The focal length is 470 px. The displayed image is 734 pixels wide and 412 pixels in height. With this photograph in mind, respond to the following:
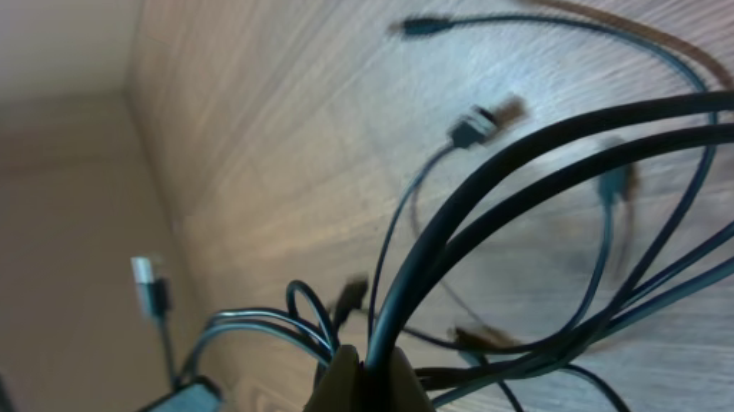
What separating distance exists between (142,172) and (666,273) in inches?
33.63

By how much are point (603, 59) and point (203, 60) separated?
1.450ft

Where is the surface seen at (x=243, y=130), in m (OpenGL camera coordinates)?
(-0.127, 0.078, -0.479)

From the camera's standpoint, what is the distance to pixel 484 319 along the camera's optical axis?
282 mm

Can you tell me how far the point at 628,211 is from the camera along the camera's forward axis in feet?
0.64

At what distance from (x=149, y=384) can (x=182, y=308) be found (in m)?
0.13

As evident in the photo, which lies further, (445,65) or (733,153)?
(445,65)

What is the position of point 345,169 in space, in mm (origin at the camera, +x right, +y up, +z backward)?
(-16, 28, -353)

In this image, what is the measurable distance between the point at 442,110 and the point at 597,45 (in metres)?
0.09

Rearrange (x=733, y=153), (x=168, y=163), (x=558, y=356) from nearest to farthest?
(x=733, y=153), (x=558, y=356), (x=168, y=163)

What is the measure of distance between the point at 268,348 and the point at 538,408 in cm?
42.7

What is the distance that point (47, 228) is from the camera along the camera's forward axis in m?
0.76

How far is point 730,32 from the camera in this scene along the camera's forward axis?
0.493ft

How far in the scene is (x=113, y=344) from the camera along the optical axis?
30.65 inches

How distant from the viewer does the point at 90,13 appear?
0.62 m

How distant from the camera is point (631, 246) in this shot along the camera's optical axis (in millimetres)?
197

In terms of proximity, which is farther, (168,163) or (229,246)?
(168,163)

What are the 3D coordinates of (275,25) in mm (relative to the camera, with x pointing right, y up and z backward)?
(-74, 147, -374)

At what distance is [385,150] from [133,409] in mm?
721

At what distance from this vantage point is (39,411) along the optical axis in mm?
711

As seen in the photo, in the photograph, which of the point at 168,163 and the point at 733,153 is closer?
the point at 733,153

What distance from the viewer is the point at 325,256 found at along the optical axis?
417mm

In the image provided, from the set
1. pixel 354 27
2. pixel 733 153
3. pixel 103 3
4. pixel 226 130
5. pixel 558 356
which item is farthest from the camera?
pixel 103 3
